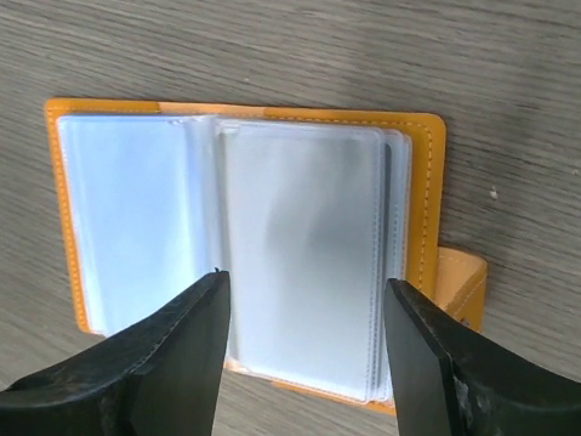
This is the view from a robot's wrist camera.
If this image were displayed normally, would the light blue card at 127,218 show up on the left or right half? Answer: left
To move the light blue card at 127,218 off the picture by the shortest route, should it be slid left or right? Answer: left
